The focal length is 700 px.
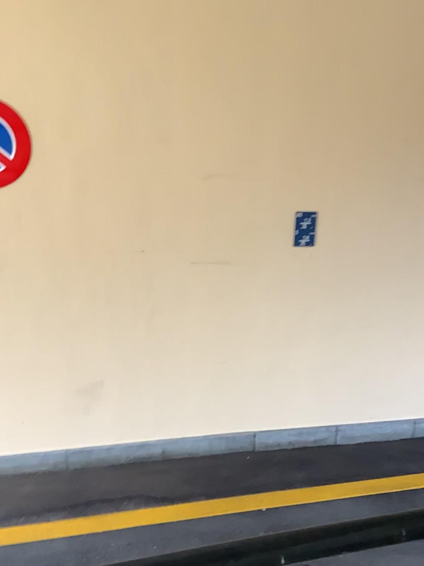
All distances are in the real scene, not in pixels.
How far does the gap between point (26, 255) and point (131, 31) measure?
139cm

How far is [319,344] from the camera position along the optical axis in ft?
15.4

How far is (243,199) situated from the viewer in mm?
4302

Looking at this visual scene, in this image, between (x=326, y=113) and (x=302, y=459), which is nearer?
(x=326, y=113)

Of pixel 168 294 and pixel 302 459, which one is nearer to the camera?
pixel 168 294

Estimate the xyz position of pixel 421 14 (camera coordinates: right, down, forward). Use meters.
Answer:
(1.26, -1.61, 4.21)

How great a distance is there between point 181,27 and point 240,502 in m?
2.83

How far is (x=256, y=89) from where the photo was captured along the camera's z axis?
162 inches

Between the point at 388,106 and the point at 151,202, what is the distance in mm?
1583

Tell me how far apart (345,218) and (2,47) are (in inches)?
88.3

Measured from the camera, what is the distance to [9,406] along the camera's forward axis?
4.34 meters

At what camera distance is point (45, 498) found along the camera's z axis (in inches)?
165

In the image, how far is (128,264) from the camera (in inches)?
168

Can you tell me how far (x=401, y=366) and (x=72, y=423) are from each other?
2.28 m

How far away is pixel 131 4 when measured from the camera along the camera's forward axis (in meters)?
3.85

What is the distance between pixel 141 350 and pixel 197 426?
2.19 ft

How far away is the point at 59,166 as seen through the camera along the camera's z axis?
4.01 m

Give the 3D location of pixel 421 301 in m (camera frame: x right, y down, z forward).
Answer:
(1.44, 0.13, 4.74)

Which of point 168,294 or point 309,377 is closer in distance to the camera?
point 168,294

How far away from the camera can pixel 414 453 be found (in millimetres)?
4751

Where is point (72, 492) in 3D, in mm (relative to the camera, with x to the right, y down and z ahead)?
(-856, 1285, 4274)
